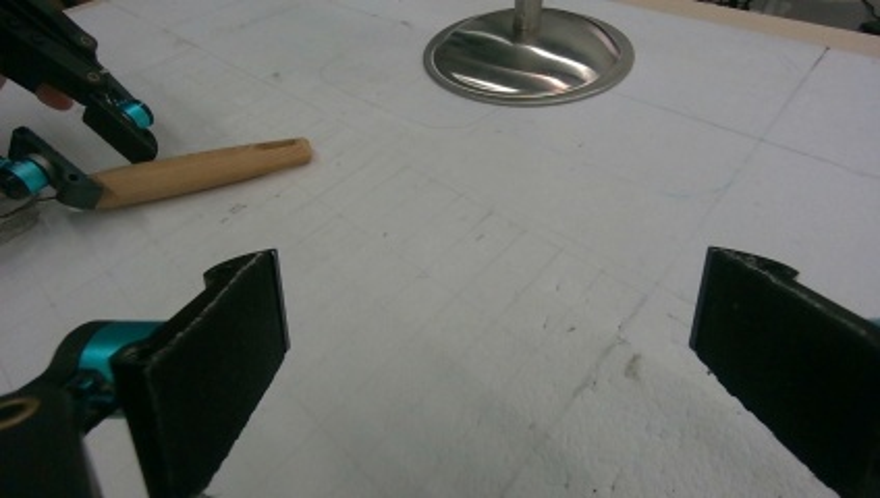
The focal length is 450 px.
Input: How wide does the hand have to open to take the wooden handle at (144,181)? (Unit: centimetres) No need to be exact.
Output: Approx. 2 centimetres
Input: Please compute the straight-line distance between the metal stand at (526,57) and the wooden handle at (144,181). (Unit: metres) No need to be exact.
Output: Approx. 0.24 metres
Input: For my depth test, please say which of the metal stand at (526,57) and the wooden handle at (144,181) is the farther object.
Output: The metal stand
